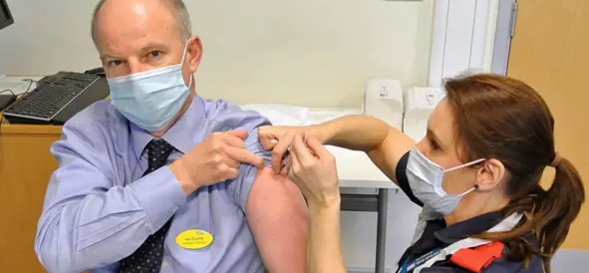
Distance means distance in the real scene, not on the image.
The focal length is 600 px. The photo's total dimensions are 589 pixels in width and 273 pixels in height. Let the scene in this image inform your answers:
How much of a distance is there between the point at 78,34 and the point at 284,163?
5.58 feet

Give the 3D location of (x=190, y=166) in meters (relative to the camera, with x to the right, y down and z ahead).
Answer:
(-0.23, 0.07, 1.34)

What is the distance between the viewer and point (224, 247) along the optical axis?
4.61ft

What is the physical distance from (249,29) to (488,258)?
1.68 metres

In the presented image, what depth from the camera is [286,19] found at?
2585 millimetres

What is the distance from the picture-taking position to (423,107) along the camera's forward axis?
2284 mm

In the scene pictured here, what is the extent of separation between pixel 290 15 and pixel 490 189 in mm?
1502

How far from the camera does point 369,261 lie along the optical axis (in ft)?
9.82

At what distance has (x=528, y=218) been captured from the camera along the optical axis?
4.19 feet

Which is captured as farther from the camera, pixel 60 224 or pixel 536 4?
pixel 536 4

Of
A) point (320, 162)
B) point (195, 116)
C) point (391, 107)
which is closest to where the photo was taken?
point (320, 162)

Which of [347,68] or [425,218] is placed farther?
[347,68]

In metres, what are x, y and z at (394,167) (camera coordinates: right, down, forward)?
(0.27, 0.09, 1.63)

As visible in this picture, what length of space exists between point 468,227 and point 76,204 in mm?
867

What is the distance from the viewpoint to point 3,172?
7.00ft

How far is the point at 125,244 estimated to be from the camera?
1.31 m

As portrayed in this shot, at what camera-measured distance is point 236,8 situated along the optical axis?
2588 mm

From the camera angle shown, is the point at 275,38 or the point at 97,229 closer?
the point at 97,229

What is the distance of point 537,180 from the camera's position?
4.27 ft

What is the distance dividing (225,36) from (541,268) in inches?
68.7

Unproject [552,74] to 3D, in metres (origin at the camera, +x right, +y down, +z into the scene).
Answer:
(1.09, -0.26, 2.53)

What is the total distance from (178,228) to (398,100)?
1.16 meters

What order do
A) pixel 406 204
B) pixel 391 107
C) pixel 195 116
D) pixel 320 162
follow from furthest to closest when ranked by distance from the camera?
1. pixel 406 204
2. pixel 391 107
3. pixel 195 116
4. pixel 320 162
